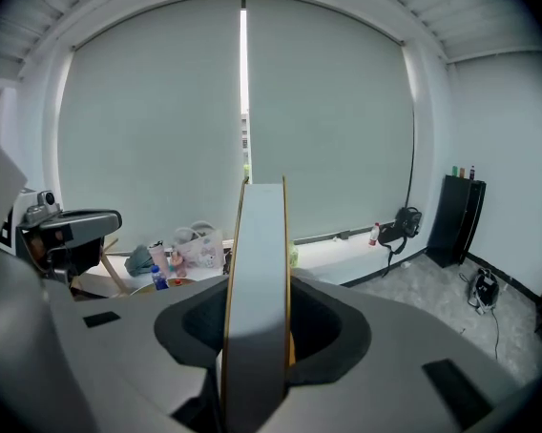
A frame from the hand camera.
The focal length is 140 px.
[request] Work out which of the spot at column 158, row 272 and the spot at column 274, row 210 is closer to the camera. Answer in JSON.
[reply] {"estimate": "spot at column 274, row 210"}
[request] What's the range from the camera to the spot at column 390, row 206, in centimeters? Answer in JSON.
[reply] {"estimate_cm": 123.7}
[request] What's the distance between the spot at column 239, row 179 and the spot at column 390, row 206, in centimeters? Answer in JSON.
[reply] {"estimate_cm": 147.3}
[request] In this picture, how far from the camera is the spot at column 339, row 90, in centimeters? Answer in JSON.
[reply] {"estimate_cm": 76.4}
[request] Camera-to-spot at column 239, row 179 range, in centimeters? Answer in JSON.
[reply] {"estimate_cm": 93.0}
